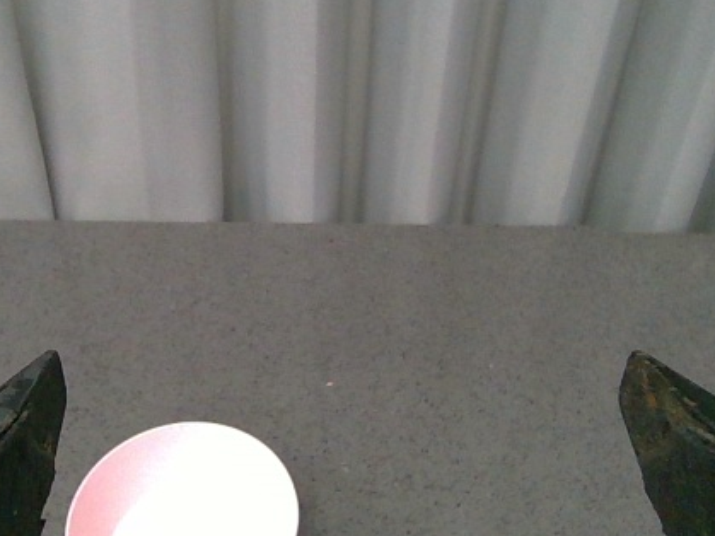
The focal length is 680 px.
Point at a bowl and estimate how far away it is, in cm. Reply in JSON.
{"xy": [183, 519], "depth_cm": 41.2}
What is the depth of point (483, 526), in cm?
40.5
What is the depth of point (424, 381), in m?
0.508
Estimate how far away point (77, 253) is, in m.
0.652
